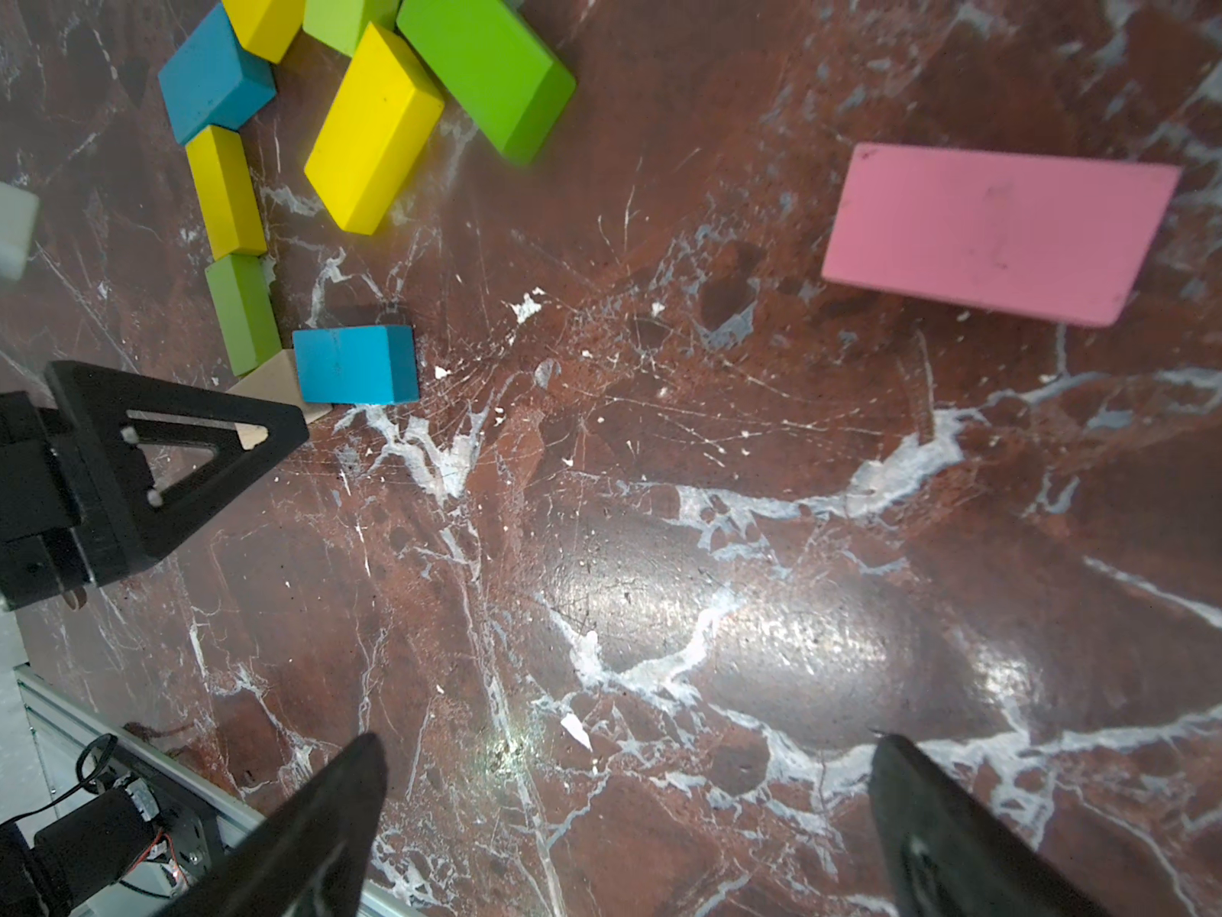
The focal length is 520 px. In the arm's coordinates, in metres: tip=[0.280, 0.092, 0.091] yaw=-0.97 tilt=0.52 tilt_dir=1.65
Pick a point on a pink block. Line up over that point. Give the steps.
Pink block: pixel (997, 230)
Spot straight below the gripper: (746, 573)
Error right in the image ≈ 0.054 m
Error up in the image ≈ 0.093 m
Image right, in the arm's axes = (cos(yaw), sin(yaw)) = (cos(-0.97), sin(-0.97)) = (0.565, -0.825)
Image up, in the arm's axes = (-sin(yaw), cos(yaw)) = (0.825, 0.565)
Move = error right × image right + error up × image up = 0.054 × (0.565, -0.825) + 0.093 × (0.825, 0.565) = (0.107, 0.008) m
New position = tip + move = (0.280, 0.092) + (0.107, 0.008) = (0.387, 0.100) m
Distance to move = √(0.107² + 0.008²) = 0.107 m
Lined up already (within 0.02 m)? 0.107 ≥ 0.02, so no
